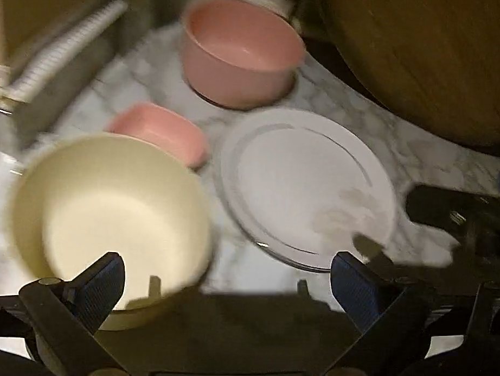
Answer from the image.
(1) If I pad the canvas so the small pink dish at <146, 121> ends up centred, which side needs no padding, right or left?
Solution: right
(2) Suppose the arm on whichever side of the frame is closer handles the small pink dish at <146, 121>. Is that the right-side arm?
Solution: no
